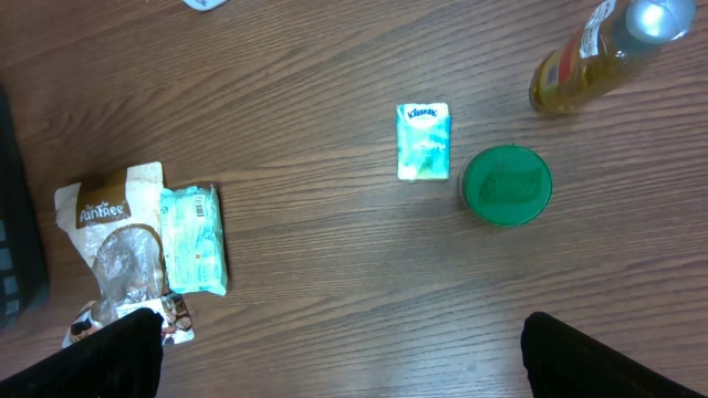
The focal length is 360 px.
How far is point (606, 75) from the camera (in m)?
0.24
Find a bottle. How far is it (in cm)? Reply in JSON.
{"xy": [611, 49], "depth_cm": 21.4}
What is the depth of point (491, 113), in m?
0.36
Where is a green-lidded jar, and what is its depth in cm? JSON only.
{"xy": [505, 182], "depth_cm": 28.3}
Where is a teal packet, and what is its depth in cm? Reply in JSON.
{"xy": [424, 117], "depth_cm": 34.9}
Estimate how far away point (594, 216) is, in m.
0.34
